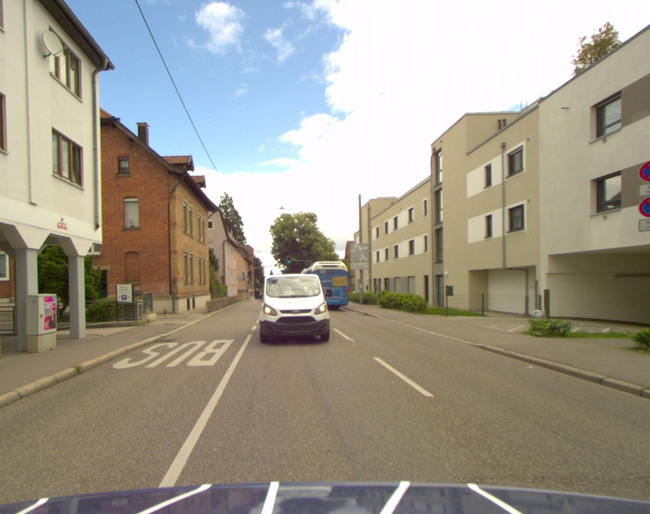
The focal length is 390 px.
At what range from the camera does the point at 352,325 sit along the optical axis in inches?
661

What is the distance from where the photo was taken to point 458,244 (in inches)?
1065

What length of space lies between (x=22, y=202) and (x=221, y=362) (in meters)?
6.15

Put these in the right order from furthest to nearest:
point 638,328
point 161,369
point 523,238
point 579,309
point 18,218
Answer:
point 523,238 → point 579,309 → point 638,328 → point 18,218 → point 161,369

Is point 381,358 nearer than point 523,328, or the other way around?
point 381,358

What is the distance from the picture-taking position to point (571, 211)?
678 inches

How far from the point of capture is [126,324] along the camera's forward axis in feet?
50.6

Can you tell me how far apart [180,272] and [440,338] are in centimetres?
1617

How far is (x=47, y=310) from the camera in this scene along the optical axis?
871 cm

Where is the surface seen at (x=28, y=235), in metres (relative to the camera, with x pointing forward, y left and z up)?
(8.64, 7.30, 0.55)

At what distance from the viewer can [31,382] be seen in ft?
20.0

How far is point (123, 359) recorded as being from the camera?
8.92 metres

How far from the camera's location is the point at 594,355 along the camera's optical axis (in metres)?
9.02

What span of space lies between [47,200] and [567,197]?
18.8 metres

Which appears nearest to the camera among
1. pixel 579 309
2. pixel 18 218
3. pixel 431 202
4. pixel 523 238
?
pixel 18 218

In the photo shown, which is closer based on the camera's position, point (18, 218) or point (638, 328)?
point (18, 218)

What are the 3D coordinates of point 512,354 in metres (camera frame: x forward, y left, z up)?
(9.45, -4.26, -2.30)

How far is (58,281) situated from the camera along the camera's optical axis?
15420 mm

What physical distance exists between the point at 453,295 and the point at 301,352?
2008 centimetres

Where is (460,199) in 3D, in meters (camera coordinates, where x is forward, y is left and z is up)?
(26.96, -8.53, 3.60)

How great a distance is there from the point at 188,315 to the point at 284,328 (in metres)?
13.6

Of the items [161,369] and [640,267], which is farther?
[640,267]

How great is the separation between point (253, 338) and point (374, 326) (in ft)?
19.8
